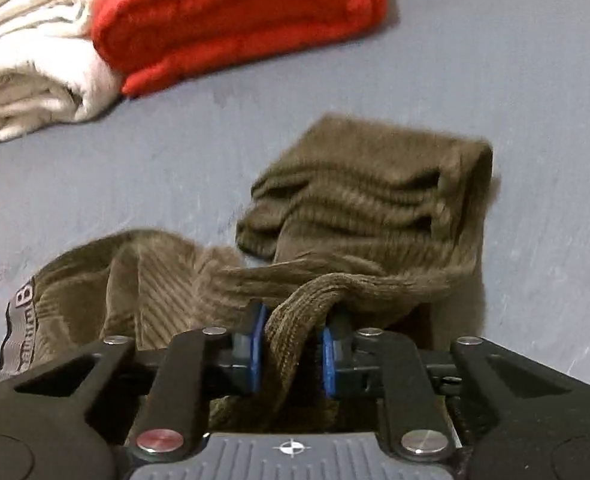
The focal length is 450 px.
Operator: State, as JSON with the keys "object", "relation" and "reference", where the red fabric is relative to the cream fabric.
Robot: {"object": "red fabric", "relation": "next to", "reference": "cream fabric"}
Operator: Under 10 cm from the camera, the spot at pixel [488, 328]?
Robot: no
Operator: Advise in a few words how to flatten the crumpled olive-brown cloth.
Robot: Grip an edge, lift and spread gently.
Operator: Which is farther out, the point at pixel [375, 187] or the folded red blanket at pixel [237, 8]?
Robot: folded red blanket
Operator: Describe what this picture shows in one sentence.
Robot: A black gripper with blue finger pads is holding a crumpled olive-brown ribbed cloth on a grey surface, with folded red and cream fabrics behind it.
